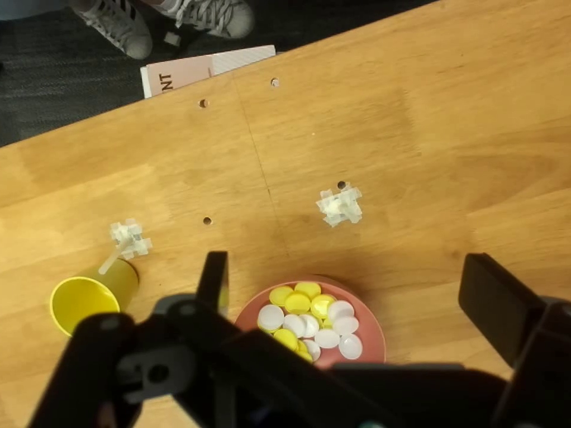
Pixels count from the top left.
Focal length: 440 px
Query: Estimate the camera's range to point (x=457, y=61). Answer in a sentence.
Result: It's 0.450m away.
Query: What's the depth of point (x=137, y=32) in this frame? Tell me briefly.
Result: Depth: 1.101m.
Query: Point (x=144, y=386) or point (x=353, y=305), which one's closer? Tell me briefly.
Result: Closer: point (x=144, y=386)
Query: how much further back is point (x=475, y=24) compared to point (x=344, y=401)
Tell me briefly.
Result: Roughly 0.365m farther from the camera.
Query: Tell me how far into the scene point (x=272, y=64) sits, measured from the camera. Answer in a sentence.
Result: Its depth is about 0.459m.
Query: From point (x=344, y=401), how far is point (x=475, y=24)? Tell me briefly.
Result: ~0.460m
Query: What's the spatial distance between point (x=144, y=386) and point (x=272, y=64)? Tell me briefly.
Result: Approximately 0.403m.
